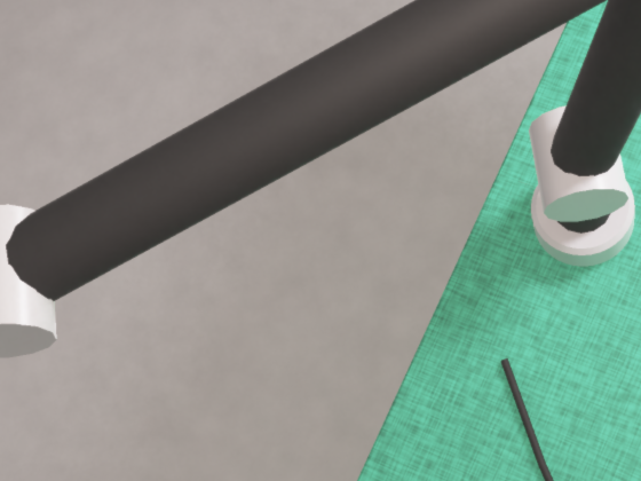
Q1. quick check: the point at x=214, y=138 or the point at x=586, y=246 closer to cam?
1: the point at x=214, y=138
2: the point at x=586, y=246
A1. 1: the point at x=214, y=138

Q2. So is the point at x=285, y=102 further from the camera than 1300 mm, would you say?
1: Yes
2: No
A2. 2: No

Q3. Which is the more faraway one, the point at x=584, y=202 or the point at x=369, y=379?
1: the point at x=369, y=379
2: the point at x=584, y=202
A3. 1: the point at x=369, y=379

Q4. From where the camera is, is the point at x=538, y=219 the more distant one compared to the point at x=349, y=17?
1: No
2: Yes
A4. 1: No

